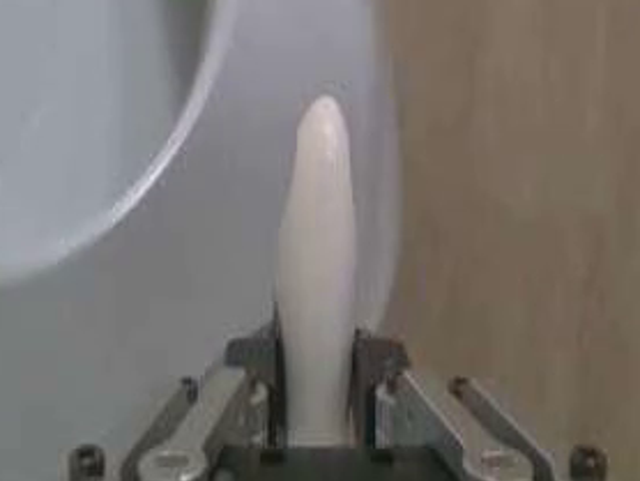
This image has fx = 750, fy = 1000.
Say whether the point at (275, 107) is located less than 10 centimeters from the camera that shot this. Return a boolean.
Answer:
False
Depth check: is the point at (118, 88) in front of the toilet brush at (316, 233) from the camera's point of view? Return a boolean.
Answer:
False
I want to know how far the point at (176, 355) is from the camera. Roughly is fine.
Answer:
That's 29 centimeters.
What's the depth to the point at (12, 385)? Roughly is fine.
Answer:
Around 24 centimeters.
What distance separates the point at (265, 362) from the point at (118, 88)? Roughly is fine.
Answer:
It's about 19 centimeters.
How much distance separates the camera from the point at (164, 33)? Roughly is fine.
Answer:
35 centimeters from the camera.
